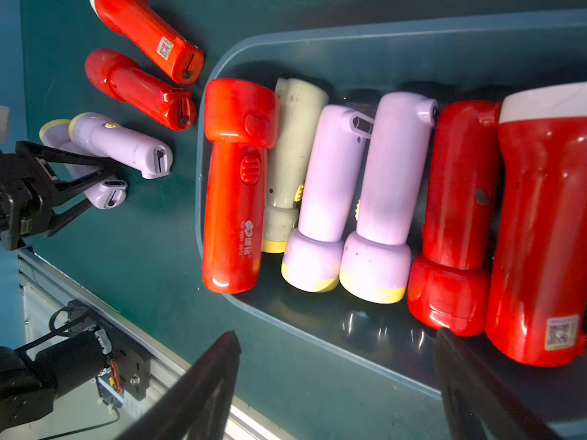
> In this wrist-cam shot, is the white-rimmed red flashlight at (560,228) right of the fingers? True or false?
true
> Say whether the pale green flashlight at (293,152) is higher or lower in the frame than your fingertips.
higher
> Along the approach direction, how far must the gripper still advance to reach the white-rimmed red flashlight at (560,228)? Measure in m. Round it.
0.03 m
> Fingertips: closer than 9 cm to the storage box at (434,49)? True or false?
false
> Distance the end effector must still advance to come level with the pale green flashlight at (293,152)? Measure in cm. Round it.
11 cm
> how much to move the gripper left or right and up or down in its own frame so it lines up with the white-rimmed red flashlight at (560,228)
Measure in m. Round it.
0.10 m right, then 0.03 m up
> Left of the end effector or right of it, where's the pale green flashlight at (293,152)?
left
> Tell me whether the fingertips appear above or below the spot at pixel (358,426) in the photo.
above
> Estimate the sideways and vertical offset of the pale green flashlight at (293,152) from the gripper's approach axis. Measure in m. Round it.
0.03 m left, then 0.04 m up
